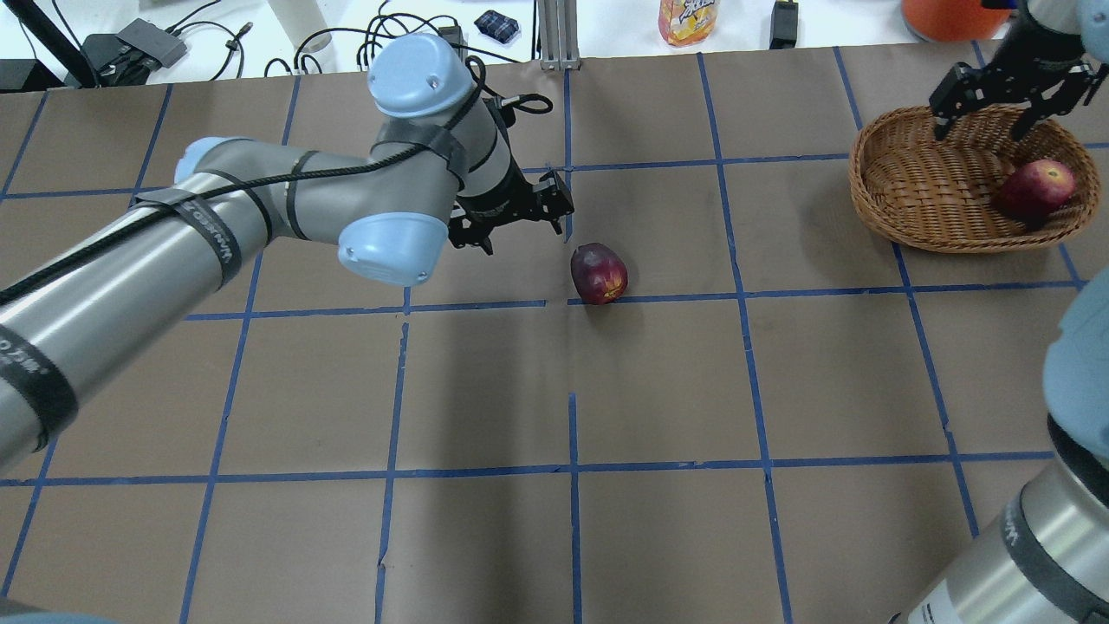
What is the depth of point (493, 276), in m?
0.91
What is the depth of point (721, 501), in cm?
76.1
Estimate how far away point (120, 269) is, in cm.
36.3
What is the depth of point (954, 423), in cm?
78.5
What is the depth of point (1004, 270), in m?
0.87
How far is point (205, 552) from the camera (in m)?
0.77
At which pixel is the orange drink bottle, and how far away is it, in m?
(680, 23), 1.143 m
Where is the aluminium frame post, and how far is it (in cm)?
(558, 36), 100.1 cm
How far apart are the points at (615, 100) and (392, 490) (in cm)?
71.9
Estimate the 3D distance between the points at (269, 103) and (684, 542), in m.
1.00
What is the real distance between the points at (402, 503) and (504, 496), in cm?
13.2
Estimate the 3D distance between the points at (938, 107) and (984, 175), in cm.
29.0
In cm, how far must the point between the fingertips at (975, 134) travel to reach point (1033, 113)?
5.8
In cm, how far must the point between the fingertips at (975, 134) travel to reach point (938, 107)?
9.0
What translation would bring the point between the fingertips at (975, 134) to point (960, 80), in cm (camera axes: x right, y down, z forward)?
-7.5, -3.6, -8.4
